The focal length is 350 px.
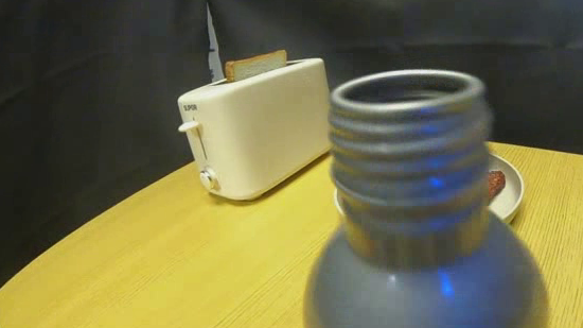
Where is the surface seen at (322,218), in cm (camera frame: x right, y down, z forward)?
(3.1, 6.3, 35.5)

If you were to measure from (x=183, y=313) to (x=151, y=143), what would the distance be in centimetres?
77.2

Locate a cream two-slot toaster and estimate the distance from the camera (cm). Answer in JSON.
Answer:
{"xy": [257, 126], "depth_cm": 43.9}

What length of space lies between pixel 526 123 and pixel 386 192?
0.539 meters

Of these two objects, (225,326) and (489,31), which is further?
(489,31)

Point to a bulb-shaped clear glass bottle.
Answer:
(422, 308)

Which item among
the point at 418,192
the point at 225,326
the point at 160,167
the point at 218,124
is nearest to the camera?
the point at 418,192

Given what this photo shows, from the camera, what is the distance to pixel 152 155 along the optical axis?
95.0 centimetres

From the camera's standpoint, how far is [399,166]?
0.057m

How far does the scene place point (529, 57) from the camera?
42.2 centimetres

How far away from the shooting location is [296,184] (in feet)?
1.485

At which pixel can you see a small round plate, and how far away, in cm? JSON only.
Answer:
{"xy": [513, 188], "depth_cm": 25.5}

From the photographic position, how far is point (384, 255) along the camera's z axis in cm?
6.6

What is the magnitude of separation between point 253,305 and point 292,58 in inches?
27.90

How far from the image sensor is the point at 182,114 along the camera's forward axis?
459 millimetres

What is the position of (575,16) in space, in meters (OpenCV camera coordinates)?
(0.377, -0.272, 0.340)

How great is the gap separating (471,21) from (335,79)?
13.20 inches

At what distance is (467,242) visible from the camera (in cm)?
6.1

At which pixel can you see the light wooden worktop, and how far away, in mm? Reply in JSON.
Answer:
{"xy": [188, 287], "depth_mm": 304}

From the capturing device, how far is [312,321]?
0.081 meters

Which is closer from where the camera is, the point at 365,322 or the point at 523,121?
the point at 365,322
